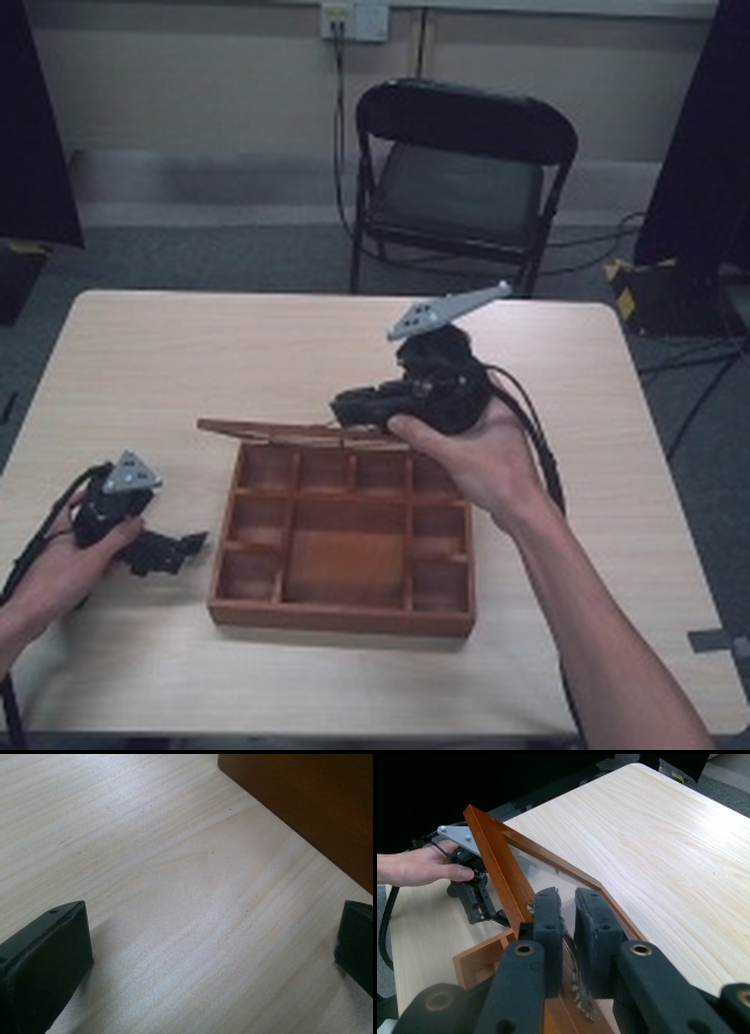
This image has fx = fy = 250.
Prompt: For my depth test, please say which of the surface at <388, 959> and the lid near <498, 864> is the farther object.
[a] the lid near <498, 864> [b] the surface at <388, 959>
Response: b

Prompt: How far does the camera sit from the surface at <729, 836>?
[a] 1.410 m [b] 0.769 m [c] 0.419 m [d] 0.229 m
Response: c

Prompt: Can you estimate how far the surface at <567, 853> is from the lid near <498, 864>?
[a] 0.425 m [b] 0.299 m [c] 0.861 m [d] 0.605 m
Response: b

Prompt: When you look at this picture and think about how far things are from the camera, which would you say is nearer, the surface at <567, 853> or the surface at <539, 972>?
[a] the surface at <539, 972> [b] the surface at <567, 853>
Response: a

